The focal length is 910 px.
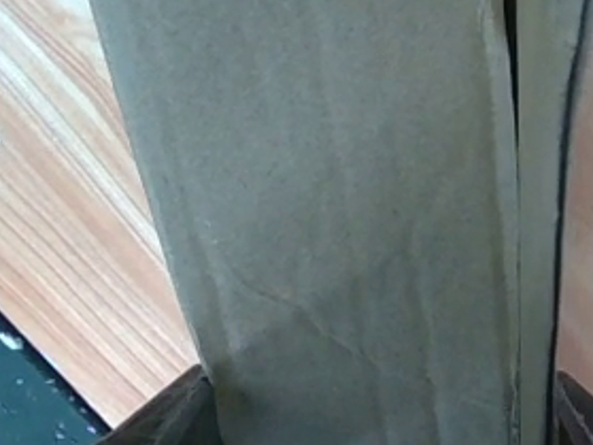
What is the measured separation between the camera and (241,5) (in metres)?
0.109

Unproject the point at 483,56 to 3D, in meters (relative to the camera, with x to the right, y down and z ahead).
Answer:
(0.022, -0.019, 0.107)

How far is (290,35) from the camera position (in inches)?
4.31

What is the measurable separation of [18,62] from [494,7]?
0.161 metres

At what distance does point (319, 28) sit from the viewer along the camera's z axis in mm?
109

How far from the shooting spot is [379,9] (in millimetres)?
107

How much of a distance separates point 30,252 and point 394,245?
162 mm

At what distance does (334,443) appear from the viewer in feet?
0.437

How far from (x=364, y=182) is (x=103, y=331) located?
0.163m

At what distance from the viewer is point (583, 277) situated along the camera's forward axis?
0.221m

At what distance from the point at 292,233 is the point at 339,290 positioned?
10 mm

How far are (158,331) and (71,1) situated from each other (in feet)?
0.294

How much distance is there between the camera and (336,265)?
0.121 m

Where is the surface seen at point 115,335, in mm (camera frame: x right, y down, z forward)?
(-50, 32, 261)

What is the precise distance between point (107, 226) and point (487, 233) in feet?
0.496

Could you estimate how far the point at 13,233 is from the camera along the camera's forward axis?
256mm

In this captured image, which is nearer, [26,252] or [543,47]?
[543,47]

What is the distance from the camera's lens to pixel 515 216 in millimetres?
116

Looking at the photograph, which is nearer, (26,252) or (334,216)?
(334,216)

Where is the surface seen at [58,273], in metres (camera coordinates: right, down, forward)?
(-0.065, 0.015, 0.258)
